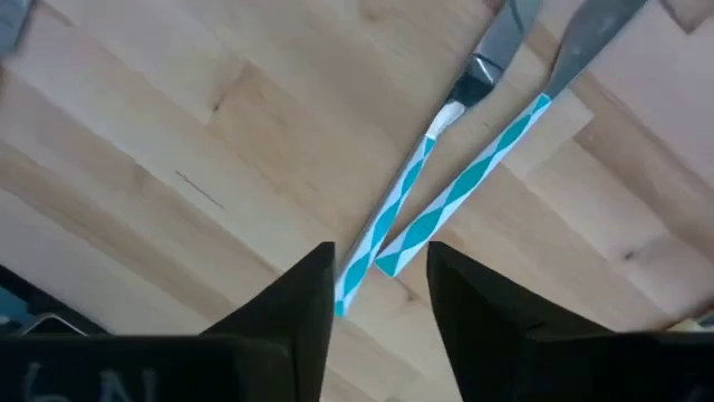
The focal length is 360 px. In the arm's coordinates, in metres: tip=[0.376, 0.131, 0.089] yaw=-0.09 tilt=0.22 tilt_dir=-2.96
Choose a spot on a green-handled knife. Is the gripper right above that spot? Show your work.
Green-handled knife: at (600, 17)
Spot straight below the gripper: (408, 172)
Gap right in the picture ≈ 0.075 m
Gap up in the picture ≈ 0.070 m
Picture right, in the arm's axes = (cos(yaw), sin(yaw)) = (cos(-0.09), sin(-0.09)) = (0.996, -0.090)
Picture up, in the arm's axes = (-sin(yaw), cos(yaw)) = (0.090, 0.996)
Move = gap right × picture right + gap up × picture up = 0.075 × (0.996, -0.090) + 0.070 × (0.090, 0.996) = (0.081, 0.063) m
New position = tip + move = (0.376, 0.131) + (0.081, 0.063) = (0.457, 0.194) m
Distance to move = √(0.081² + 0.063²) = 0.103 m
Lined up (within 0.02 m)? 0.103 ≥ 0.02, so no
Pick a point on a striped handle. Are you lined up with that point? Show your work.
Striped handle: at (399, 251)
Spot straight below the gripper: (408, 172)
Gap right in the picture ≈ -0.002 m
Gap up in the picture ≈ -0.044 m
Picture right, in the arm's axes = (cos(yaw), sin(yaw)) = (cos(-0.09), sin(-0.09)) = (0.996, -0.090)
Picture up, in the arm's axes = (-sin(yaw), cos(yaw)) = (0.090, 0.996)
Move = gap right × picture right + gap up × picture up = -0.002 × (0.996, -0.090) + (-0.044) × (0.090, 0.996) = (-0.006, -0.044) m
New position = tip + move = (0.376, 0.131) + (-0.006, -0.044) = (0.370, 0.087) m
Distance to move = √((-0.006)² + (-0.044)²) = 0.044 m
Lined up (within 0.02 m)? 0.044 ≥ 0.02, so no
